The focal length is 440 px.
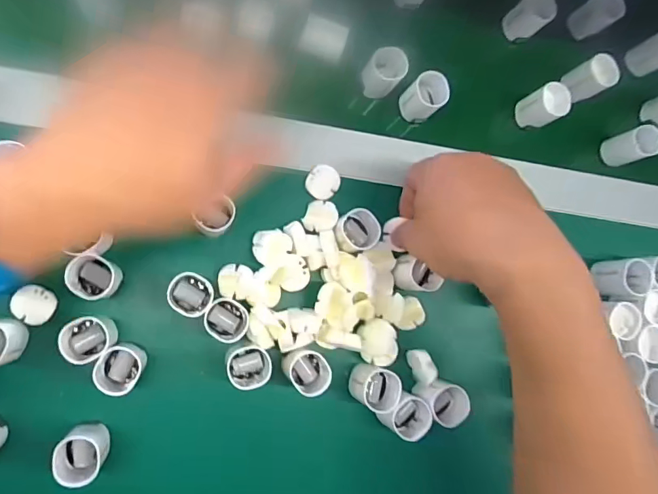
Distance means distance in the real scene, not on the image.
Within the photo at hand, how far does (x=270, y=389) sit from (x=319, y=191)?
0.18 metres

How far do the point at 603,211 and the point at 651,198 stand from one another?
6.7cm

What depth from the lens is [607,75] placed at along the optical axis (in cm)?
42.9

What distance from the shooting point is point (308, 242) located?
336 mm

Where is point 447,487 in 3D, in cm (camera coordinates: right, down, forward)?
(9.4, 19.6, 37.3)

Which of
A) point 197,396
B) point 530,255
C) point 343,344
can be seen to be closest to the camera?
point 530,255

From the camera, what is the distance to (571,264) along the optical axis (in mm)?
248

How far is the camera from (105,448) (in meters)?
0.29

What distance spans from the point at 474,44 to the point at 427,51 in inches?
2.62

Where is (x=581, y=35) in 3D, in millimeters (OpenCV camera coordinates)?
(241, -205, 461)

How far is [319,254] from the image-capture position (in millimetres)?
336

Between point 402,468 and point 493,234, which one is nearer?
point 493,234

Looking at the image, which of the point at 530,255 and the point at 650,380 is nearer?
the point at 530,255

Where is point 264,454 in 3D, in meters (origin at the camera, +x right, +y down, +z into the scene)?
(-0.056, 0.176, 0.372)

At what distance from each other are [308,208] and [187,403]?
0.647ft

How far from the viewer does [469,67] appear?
1.792 ft

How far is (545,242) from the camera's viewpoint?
0.25m

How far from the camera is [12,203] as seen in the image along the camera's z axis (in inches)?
6.90

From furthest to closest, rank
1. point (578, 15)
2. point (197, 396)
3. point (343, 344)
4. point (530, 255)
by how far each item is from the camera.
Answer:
point (578, 15), point (197, 396), point (343, 344), point (530, 255)

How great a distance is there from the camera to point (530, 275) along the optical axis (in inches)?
9.49

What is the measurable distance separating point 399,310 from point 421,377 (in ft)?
0.18

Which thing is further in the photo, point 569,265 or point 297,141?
point 297,141

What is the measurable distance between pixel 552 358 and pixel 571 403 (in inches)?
1.00
